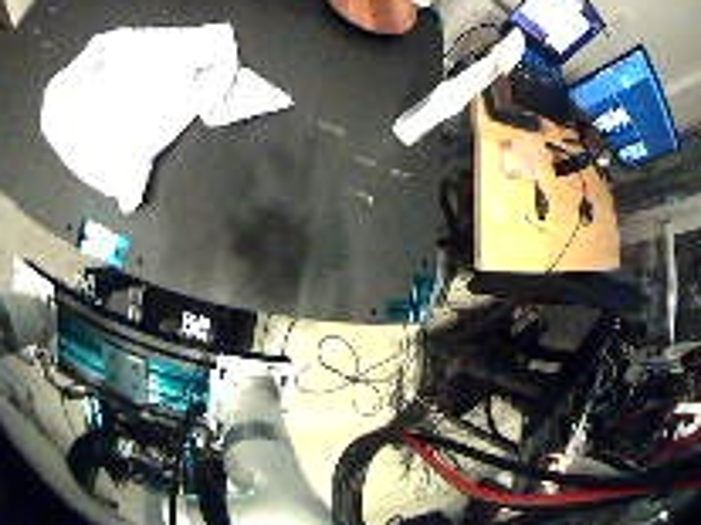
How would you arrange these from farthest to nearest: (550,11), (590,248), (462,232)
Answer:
(462,232)
(590,248)
(550,11)

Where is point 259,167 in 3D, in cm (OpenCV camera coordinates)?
(-14.6, -13.7, 37.0)

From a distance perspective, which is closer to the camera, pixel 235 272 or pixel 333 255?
pixel 235 272

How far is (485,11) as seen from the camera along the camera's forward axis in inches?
18.62

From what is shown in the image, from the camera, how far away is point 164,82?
0.909ft

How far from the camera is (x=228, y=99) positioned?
326 millimetres

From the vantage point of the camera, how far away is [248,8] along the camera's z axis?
323 mm

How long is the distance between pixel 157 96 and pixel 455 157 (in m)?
0.826

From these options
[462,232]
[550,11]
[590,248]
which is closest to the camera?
[550,11]

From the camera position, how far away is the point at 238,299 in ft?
1.229

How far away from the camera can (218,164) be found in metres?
0.349

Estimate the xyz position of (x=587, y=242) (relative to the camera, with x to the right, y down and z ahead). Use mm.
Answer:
(942, 11, 790)

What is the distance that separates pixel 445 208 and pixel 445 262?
31.0 centimetres

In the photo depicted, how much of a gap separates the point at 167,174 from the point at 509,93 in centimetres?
97.1

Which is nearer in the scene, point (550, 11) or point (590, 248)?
point (550, 11)

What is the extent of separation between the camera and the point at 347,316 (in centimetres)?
43.4

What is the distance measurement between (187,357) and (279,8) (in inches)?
27.61

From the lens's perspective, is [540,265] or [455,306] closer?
[540,265]

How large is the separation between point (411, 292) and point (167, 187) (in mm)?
434

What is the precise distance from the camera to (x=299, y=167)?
0.393 meters

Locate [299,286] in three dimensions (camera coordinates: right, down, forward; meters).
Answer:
(-0.077, 0.038, 0.405)

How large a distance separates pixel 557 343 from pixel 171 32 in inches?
92.07

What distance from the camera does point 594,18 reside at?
0.940 ft
